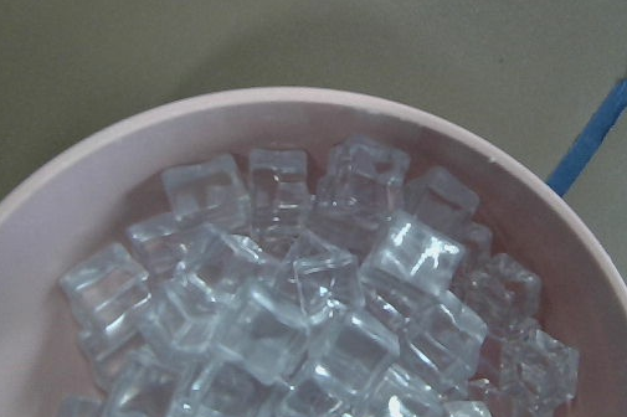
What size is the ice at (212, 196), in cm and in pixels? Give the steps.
True span ≈ 2.5 cm
Endpoints: (173, 207), (246, 188)
Span in the image = √((246 − 173)² + (207 − 188)²) = 75 px
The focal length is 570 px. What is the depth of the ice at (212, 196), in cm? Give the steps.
Distance from the camera = focal length × true span ÷ span in the image = 570 × 2.5 ÷ 75 = 19.0 cm
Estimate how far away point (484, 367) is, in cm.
19.4
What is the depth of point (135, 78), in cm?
23.5
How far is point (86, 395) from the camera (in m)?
0.203
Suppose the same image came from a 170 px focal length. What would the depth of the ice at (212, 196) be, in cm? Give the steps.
Distance from the camera = focal length × true span ÷ span in the image = 170 × 2.5 ÷ 75 = 5.7 cm
